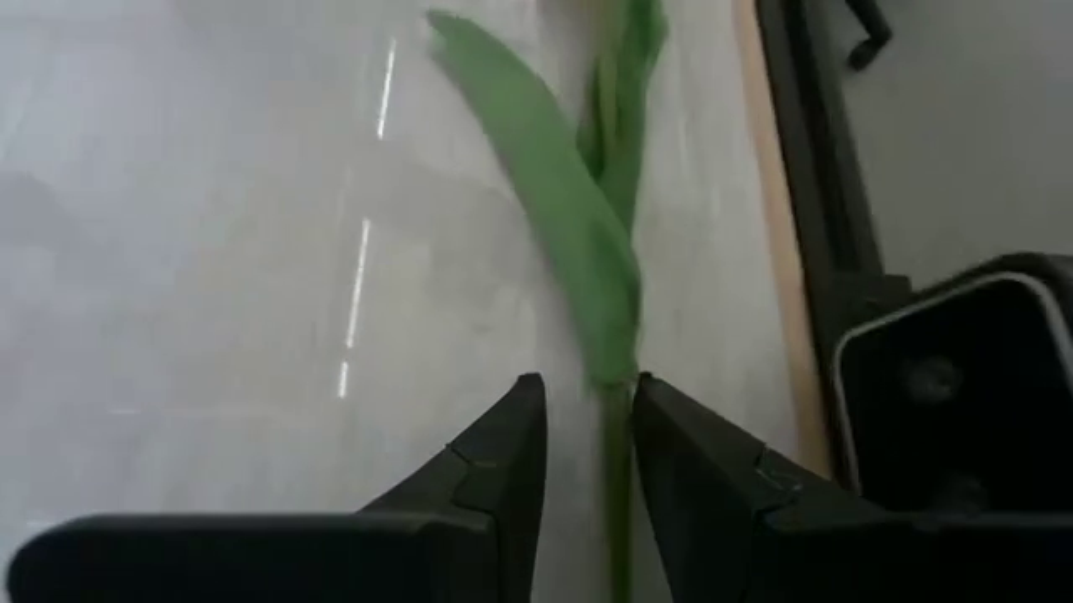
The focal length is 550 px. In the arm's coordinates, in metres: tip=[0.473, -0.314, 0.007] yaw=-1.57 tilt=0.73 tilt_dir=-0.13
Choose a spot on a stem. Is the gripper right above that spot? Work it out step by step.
Stem: pixel (612, 444)
Where the gripper would land: (588, 403)
Offset right in the picture ≈ 0.004 m
Offset up in the picture ≈ -0.008 m
Picture right, in the arm's axes = (cos(yaw), sin(yaw)) = (cos(-1.57), sin(-1.57)) = (0.001, -1.000)
Picture up, in the arm's axes = (-sin(yaw), cos(yaw)) = (1.000, 0.001)
Move = offset right × picture right + offset up × picture up = 0.004 × (0.001, -1.000) + (-0.008) × (1.000, 0.001) = (-0.008, -0.004) m
Target = tip + move = (0.473, -0.314) + (-0.008, -0.004) = (0.465, -0.318) m
Distance to move = √((-0.008)² + (-0.004)²) = 0.009 m
Lined up (within 0.02 m)? 0.009 < 0.02, so yes
